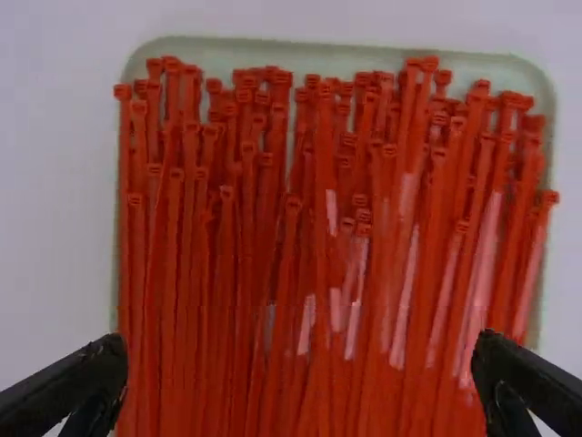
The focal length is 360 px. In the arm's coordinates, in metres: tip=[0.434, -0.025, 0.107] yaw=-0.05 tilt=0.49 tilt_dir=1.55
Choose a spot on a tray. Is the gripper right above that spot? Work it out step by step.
Tray: at (318, 50)
Spot straight below the gripper: (303, 286)
Error right in the image ~ 0.010 m
Error up in the image ~ 0.145 m
Image right, in the arm's axes = (cos(yaw), sin(yaw)) = (cos(-0.05), sin(-0.05)) = (0.999, -0.050)
Image up, in the arm's axes = (-sin(yaw), cos(yaw)) = (0.050, 0.999)
Move = error right * image right + error up * image up = 0.010 * (0.999, -0.050) + 0.145 * (0.050, 0.999) = (0.017, 0.144) m
New position = tip + move = (0.434, -0.025) + (0.017, 0.144) = (0.451, 0.119) m
Distance to move = sqrt(0.017**2 + 0.144**2) = 0.145 m
Lined up (within 0.02 m)? 0.145 >= 0.02, so no
